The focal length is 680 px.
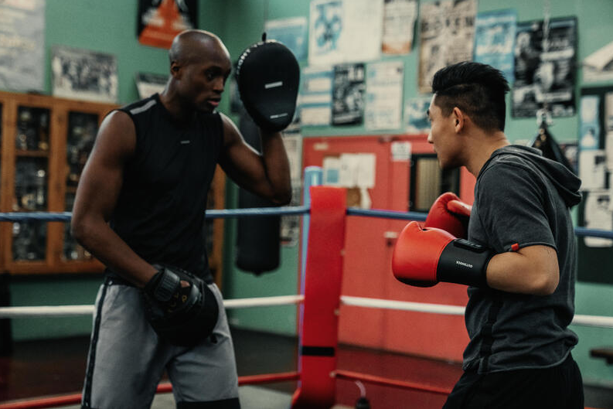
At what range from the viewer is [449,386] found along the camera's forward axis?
424cm

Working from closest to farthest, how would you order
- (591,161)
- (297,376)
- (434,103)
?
(434,103) → (297,376) → (591,161)

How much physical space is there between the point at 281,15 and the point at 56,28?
196 cm

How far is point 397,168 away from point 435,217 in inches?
151

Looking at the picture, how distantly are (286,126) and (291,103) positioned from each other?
0.07 m

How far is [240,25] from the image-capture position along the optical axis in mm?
6548

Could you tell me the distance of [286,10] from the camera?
618cm

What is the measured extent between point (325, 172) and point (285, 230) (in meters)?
0.70

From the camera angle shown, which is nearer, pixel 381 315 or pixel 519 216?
pixel 519 216

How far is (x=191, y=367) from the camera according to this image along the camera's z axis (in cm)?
167

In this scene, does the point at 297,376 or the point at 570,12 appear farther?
the point at 570,12

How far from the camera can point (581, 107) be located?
4.50 metres

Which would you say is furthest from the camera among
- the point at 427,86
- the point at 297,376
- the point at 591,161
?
the point at 427,86

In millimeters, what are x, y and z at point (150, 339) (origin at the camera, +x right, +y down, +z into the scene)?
(-378, 326, 1646)

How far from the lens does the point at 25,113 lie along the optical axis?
17.5 feet

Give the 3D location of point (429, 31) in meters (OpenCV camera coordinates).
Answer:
(0.95, -1.34, 5.24)

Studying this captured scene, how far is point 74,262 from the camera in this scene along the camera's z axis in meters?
5.51

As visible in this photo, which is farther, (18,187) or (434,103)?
(18,187)

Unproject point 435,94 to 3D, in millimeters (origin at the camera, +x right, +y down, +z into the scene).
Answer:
(270, -230, 1424)

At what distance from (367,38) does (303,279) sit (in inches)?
137

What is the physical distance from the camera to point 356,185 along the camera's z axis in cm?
564

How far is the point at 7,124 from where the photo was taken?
203 inches

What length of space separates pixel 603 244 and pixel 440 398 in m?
1.49
